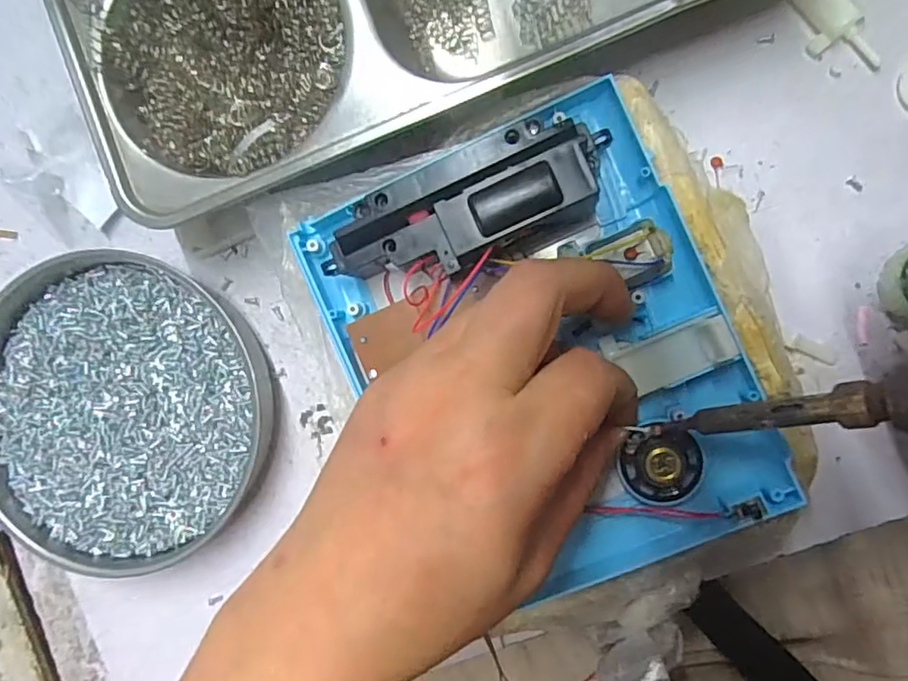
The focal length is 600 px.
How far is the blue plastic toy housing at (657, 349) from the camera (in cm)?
20.7
